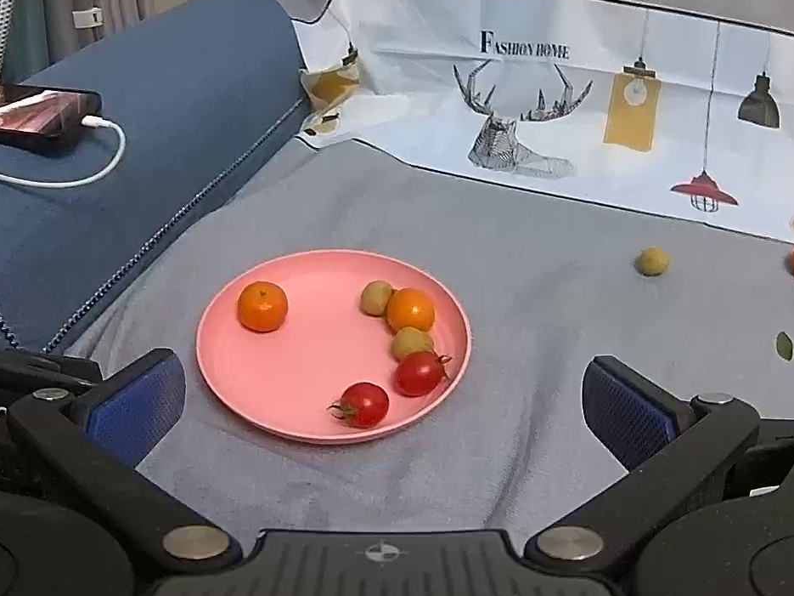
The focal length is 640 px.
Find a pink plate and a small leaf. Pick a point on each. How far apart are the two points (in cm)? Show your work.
Pink plate: at (290, 388), depth ≈ 43.7 cm
Small leaf: at (784, 346), depth ≈ 45.8 cm
Gap across the image ≈ 40.8 cm
Depth gap = 45.8 - 43.7 = 2.1 cm
Straight-line distance = √(gap across the image² + depth gap²) = √(40.8² + 2.1²) = 40.9 cm
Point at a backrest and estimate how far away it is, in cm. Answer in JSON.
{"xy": [689, 116], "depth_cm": 73.1}
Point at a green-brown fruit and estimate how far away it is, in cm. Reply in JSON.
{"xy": [652, 261], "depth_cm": 54.6}
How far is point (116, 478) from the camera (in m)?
0.068
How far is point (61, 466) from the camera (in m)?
0.068
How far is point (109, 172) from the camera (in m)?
0.468
